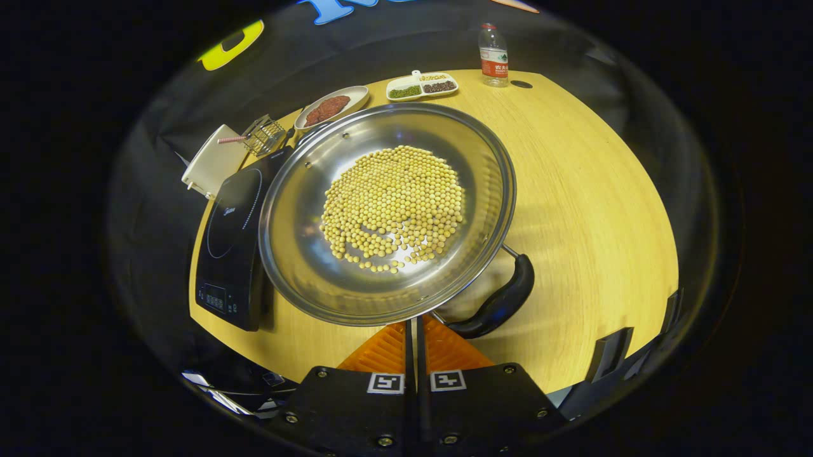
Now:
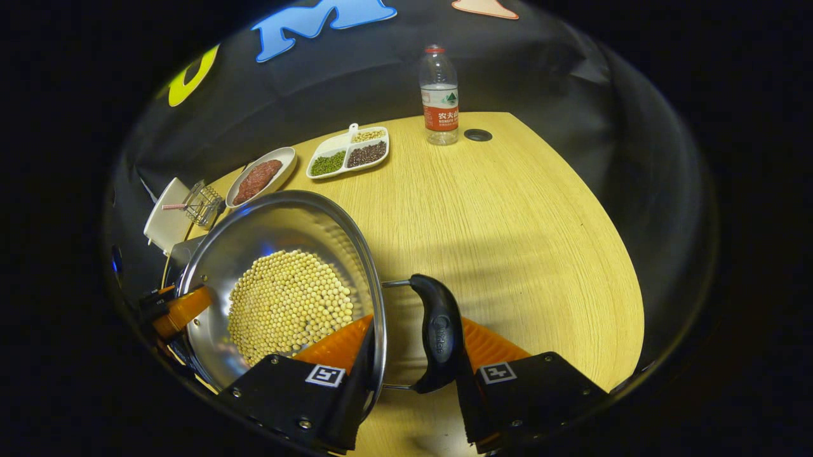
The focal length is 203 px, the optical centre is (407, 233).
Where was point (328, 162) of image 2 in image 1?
[404, 92]
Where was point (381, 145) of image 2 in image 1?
[448, 82]
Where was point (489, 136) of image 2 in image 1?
[530, 85]
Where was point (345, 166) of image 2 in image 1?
[424, 92]
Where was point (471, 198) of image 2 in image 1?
[530, 116]
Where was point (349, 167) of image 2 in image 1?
[428, 93]
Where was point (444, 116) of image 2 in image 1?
[499, 67]
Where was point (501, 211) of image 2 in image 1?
[551, 125]
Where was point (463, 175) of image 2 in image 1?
[520, 104]
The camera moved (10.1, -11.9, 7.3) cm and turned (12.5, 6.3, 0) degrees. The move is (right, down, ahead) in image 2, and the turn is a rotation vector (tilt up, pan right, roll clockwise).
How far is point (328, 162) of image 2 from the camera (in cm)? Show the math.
Match in image 1: (404, 92)
Lens distortion: too large to triangulate
Estimated depth ≈ 33.9 cm
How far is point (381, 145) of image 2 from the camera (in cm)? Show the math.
Match in image 1: (448, 82)
Lens distortion: too large to triangulate
Estimated depth ≈ 33.3 cm
